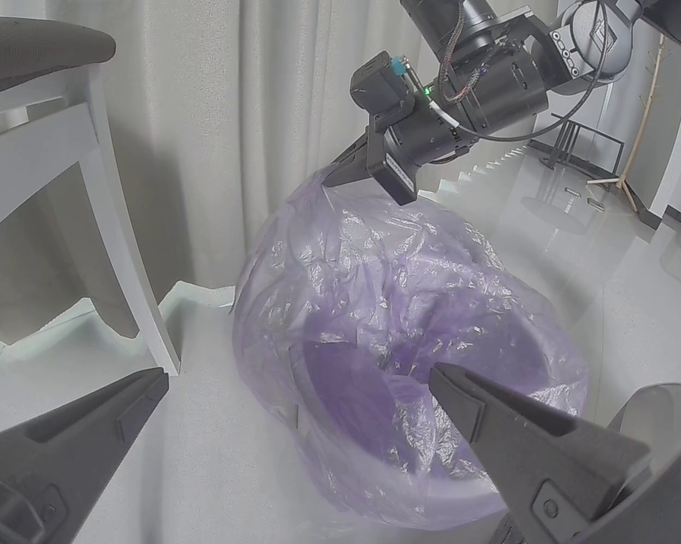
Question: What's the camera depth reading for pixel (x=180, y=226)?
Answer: 0.433m.

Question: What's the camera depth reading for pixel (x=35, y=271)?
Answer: 0.303m.

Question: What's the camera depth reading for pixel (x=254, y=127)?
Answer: 0.449m.

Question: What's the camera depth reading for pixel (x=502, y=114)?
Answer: 0.185m.

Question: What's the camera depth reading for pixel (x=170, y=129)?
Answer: 0.335m.

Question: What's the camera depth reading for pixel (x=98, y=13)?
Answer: 0.159m.

